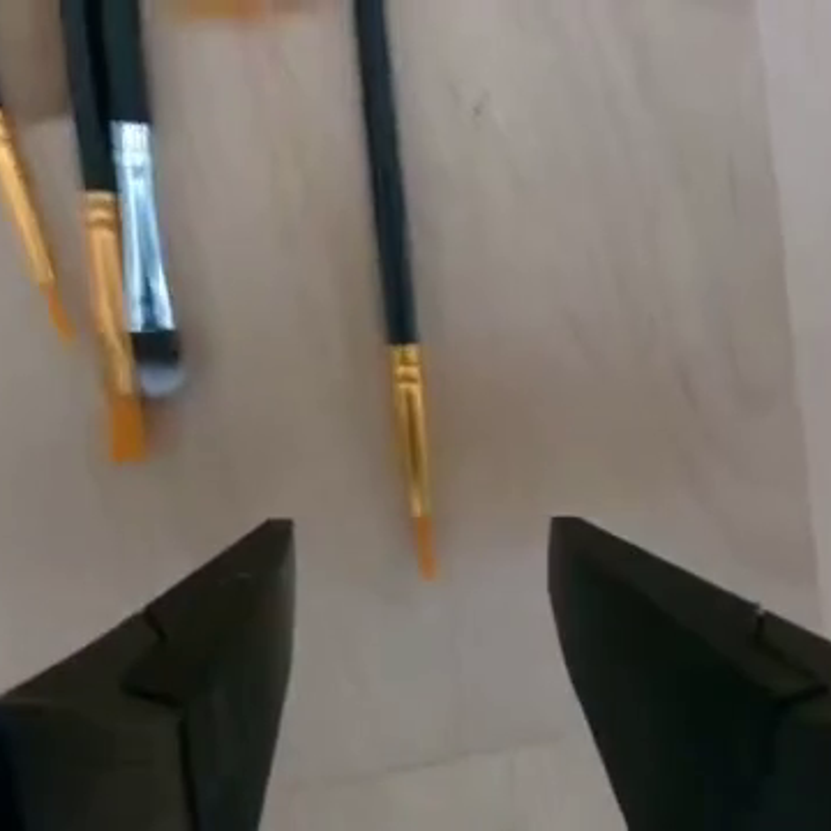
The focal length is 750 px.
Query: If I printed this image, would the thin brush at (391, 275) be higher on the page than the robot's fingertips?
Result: yes
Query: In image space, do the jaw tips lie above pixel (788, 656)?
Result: yes
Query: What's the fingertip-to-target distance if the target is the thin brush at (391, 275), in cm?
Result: 4.2
